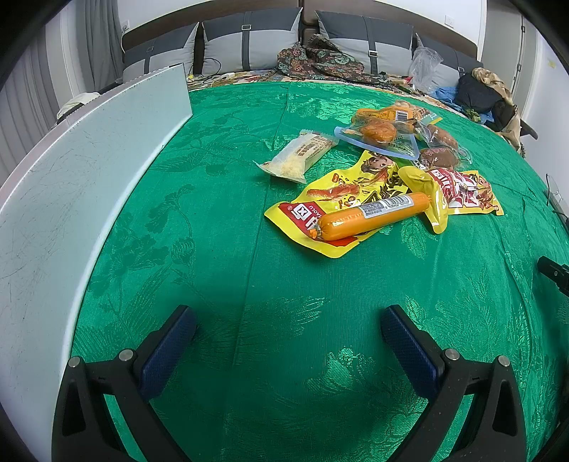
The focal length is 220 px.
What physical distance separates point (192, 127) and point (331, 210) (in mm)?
251

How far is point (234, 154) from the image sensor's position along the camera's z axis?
0.21 metres

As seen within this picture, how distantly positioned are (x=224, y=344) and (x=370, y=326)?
78 mm

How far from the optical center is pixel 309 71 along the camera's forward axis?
0.74m

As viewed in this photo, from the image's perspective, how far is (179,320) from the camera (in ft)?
0.30

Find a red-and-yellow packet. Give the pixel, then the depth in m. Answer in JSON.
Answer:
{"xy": [462, 192], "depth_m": 0.149}

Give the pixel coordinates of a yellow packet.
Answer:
[341, 203]

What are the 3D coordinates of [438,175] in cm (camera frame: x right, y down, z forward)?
(12.7, -5.8, 14.6)

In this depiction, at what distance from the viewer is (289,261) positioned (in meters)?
0.13

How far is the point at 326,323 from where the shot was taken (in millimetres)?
109

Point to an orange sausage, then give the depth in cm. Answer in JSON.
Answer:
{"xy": [370, 215], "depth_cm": 12.3}

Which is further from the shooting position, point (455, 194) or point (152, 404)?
point (455, 194)

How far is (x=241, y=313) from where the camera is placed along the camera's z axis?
0.370 feet

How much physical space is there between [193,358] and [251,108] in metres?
0.34

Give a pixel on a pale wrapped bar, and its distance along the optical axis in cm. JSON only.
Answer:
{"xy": [302, 155], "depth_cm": 16.7}

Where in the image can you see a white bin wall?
[71, 185]

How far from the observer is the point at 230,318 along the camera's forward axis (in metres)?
0.11

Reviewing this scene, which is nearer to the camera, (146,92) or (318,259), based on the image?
(318,259)

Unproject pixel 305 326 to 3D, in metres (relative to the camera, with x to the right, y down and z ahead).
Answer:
(0.009, 0.043, 0.109)

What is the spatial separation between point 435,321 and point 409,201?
0.262 feet

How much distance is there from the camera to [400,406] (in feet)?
0.26

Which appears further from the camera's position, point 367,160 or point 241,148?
point 241,148
